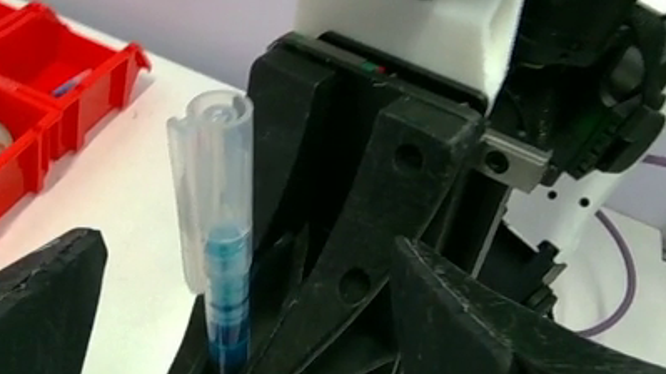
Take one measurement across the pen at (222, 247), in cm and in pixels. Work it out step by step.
Physical span ≈ 1.4 cm
Edge pixels: (183, 247), (251, 248)
Span in pixels = √((251 - 183)² + (248 - 247)²) = 68 px
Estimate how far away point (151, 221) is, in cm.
61.6
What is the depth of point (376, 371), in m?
0.190
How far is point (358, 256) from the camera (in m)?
0.155
